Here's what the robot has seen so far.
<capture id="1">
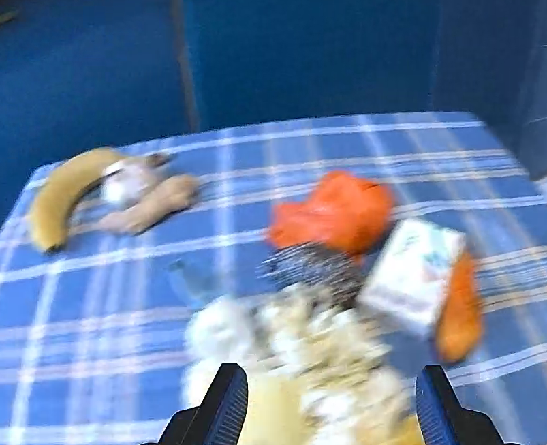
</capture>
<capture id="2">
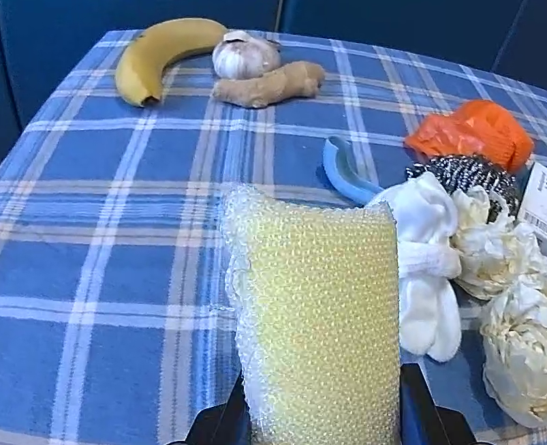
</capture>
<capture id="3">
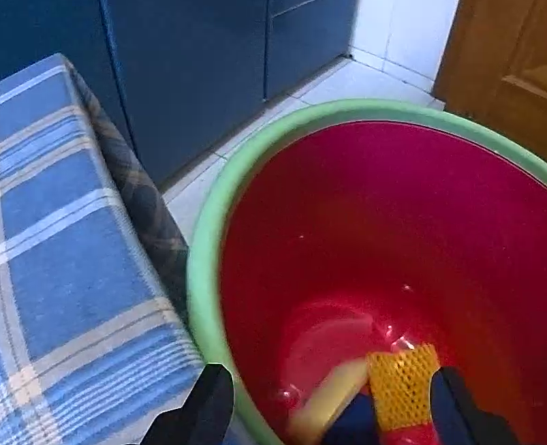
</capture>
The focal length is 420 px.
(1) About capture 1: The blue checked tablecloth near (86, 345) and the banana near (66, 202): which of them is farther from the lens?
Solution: the banana
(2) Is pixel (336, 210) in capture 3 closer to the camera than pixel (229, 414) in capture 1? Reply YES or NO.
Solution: NO
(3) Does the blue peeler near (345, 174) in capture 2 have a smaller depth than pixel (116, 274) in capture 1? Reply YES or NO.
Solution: YES
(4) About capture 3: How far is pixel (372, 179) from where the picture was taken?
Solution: ~28 cm
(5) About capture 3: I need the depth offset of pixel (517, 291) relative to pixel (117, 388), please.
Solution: ~15 cm
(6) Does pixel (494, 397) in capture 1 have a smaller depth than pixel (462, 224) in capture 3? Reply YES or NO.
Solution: YES
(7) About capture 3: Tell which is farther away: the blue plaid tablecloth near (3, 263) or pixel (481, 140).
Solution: pixel (481, 140)
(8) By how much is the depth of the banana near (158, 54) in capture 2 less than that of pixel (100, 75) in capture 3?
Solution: 29 cm
